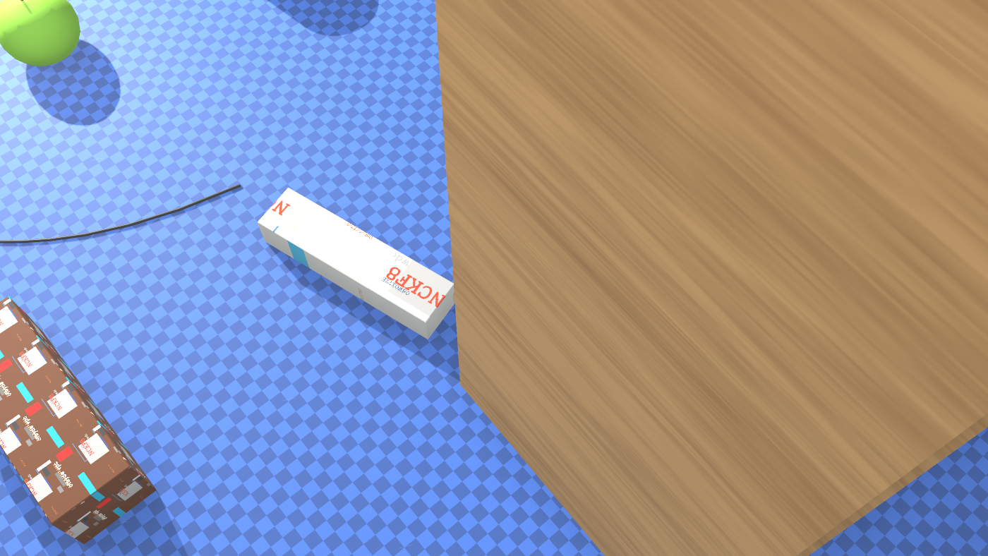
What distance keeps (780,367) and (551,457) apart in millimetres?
394

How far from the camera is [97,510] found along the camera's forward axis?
0.774m

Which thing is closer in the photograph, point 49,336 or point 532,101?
point 532,101

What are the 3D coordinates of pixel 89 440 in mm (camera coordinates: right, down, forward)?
(-326, 131, 771)

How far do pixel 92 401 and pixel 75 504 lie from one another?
0.125m

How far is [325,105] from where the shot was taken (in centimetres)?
101.7

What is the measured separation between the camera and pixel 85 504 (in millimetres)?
754

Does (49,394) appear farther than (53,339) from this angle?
No

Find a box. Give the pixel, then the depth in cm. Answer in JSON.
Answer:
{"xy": [61, 434], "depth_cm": 77.3}

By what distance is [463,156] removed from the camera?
531 mm

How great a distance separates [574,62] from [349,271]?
0.538 m

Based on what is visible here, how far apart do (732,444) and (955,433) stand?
6.07 inches

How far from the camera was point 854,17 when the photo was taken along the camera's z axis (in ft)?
0.808

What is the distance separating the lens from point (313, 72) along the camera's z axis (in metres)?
1.038

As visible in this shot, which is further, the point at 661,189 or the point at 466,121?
the point at 466,121

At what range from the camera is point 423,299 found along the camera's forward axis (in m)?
0.868

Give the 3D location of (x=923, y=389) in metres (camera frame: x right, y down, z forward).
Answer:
(0.140, 0.036, 0.313)

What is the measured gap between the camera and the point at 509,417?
0.789 m
